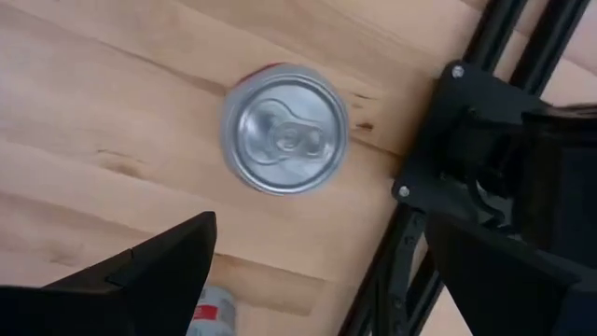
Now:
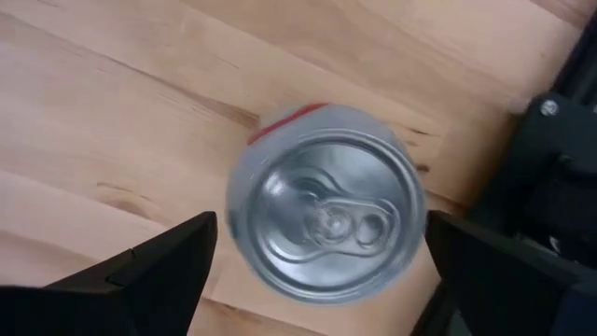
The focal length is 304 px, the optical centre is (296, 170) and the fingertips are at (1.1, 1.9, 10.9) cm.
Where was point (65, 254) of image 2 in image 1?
[68, 213]
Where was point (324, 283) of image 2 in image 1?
[286, 180]
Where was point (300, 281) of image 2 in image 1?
[270, 180]
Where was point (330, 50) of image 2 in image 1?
[289, 33]
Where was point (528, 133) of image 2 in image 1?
[444, 92]
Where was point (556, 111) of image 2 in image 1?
[462, 74]
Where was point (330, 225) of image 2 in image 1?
[287, 138]
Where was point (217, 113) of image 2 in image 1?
[197, 87]
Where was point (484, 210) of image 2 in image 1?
[415, 155]
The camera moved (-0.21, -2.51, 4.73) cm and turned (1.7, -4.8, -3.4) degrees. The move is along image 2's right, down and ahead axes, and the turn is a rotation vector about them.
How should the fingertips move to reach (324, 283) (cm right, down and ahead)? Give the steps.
In image 1: (286, 180)
Lens distortion: small
Corrected for the turn = (286, 180) rotated by (-1.7, 4.8, 3.4) degrees = (311, 189)
Shift in y = 189 − 283 = -94 px
Pixels from centre = 189 − 170 = 19 px
Depth = (focal length × move down − pixels from centre × move ahead) / shift = (304 × (-2.51) − 19 × 4.73) / (-94) = (-763.04 − 89.87) / (-94) = -852.91 / (-94) = 9.1 cm
Right of the camera = (x − centre x) × depth / focal length = (324 − 296) × 9.1 / 304 = 0.8 cm
Down from the camera = (y − centre y) × depth / focal length = (283 − 170) × 9.1 / 304 = 3.4 cm
Offset = (right, down, depth) − fingertips = (0.8, 3.4, 9.1) − (1.1, 1.9, 10.9) = (-0.3, 1.5, -1.8) cm
If I closed now, would that point be between the fingertips? yes
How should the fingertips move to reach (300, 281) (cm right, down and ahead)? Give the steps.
In image 1: (270, 180)
Lens distortion: small
Corrected for the turn = (270, 180) rotated by (-1.7, 4.8, 3.4) degrees = (295, 188)
Shift in y = 188 − 281 = -93 px
Pixels from centre = 188 − 170 = 18 px
Depth = (focal length × move down − pixels from centre × move ahead) / shift = (304 × (-2.51) − 18 × 4.73) / (-93) = (-763.04 − 85.14) / (-93) = -848.18 / (-93) = 9.1 cm
Right of the camera = (x − centre x) × depth / focal length = (300 − 296) × 9.1 / 304 = 0.1 cm
Down from the camera = (y − centre y) × depth / focal length = (281 − 170) × 9.1 / 304 = 3.3 cm
Offset = (right, down, depth) − fingertips = (0.1, 3.3, 9.1) − (1.1, 1.9, 10.9) = (-1.0, 1.4, -1.8) cm
If I closed now, would that point be between the fingertips? yes
